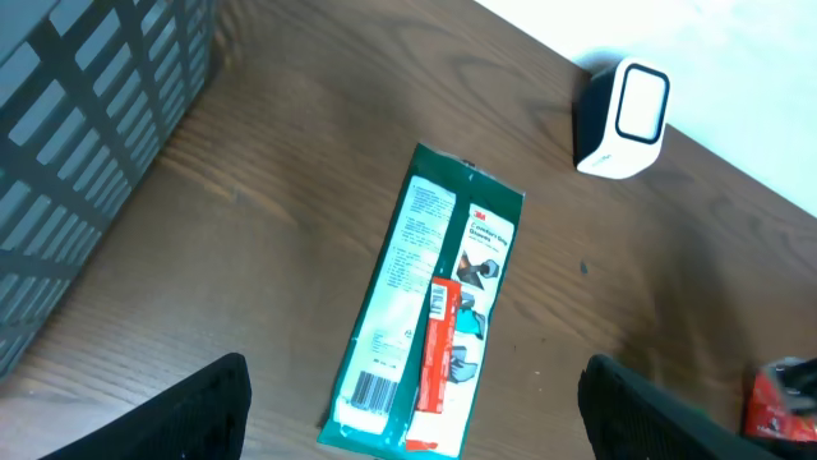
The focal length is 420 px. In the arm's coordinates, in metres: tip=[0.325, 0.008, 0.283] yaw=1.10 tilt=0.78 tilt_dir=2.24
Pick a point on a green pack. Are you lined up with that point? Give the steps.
Green pack: at (455, 217)
Spot straight below the gripper: (280, 342)
Offset right in the image ≈ 0.163 m
Offset up in the image ≈ 0.125 m
Image right, in the arm's axes = (cos(yaw), sin(yaw)) = (cos(1.10), sin(1.10)) = (0.454, 0.891)
Image up, in the arm's axes = (-sin(yaw), cos(yaw)) = (-0.891, 0.454)
Move = offset right × image right + offset up × image up = 0.163 × (0.454, 0.891) + 0.125 × (-0.891, 0.454) = (-0.037, 0.202) m
Target = tip + move = (0.325, 0.008) + (-0.037, 0.202) = (0.288, 0.210) m
Distance to move = √((-0.037)² + 0.202²) = 0.205 m
Lined up (within 0.02 m)? 0.205 ≥ 0.02, so no
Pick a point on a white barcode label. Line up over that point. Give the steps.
White barcode label: at (375, 389)
Spot straight below the gripper: (280, 342)
Offset right in the image ≈ 0.084 m
Offset up in the image ≈ -0.040 m
Image right, in the arm's axes = (cos(yaw), sin(yaw)) = (cos(1.10), sin(1.10)) = (0.454, 0.891)
Image up, in the arm's axes = (-sin(yaw), cos(yaw)) = (-0.891, 0.454)
Move = offset right × image right + offset up × image up = 0.084 × (0.454, 0.891) + (-0.040) × (-0.891, 0.454) = (0.074, 0.057) m
Target = tip + move = (0.325, 0.008) + (0.074, 0.057) = (0.399, 0.065) m
Distance to move = √(0.074² + 0.057²) = 0.093 m
Already lined up (within 0.02 m)? 0.093 ≥ 0.02, so no
